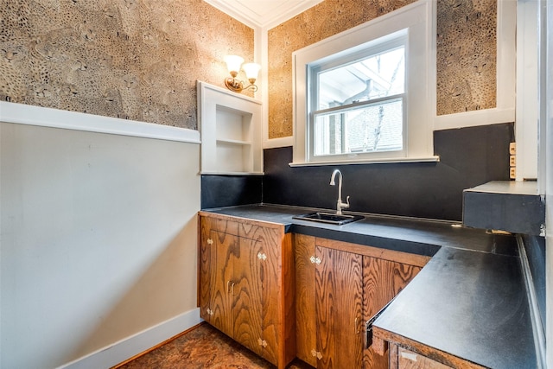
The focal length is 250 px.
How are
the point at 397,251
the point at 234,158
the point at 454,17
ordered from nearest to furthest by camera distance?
the point at 397,251, the point at 454,17, the point at 234,158

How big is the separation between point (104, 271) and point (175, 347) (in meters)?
0.77

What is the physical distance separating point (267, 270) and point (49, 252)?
1.27 m

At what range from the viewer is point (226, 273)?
1.89m

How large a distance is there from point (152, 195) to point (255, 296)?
107 cm

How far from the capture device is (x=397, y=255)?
1215 millimetres

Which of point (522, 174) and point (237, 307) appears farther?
point (237, 307)

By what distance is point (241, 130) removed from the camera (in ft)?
8.75

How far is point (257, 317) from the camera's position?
5.46ft

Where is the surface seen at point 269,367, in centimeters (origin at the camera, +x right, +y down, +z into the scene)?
(-5, 120, 163)

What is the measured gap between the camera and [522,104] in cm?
129

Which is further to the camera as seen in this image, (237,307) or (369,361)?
(237,307)

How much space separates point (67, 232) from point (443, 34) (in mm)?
2664

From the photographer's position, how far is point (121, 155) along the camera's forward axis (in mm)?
1726

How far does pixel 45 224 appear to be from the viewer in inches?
56.1

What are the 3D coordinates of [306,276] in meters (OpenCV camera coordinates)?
(0.19, 0.58, 1.56)

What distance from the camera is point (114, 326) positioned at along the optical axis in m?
1.68

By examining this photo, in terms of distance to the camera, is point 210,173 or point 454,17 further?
point 210,173

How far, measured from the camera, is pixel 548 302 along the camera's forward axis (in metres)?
0.37

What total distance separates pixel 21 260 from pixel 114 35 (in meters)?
1.49

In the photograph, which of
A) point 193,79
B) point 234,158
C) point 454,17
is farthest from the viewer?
point 234,158

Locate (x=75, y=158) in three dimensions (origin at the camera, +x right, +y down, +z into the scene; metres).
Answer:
(-1.23, -0.16, 1.53)

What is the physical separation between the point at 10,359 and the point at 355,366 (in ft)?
6.02
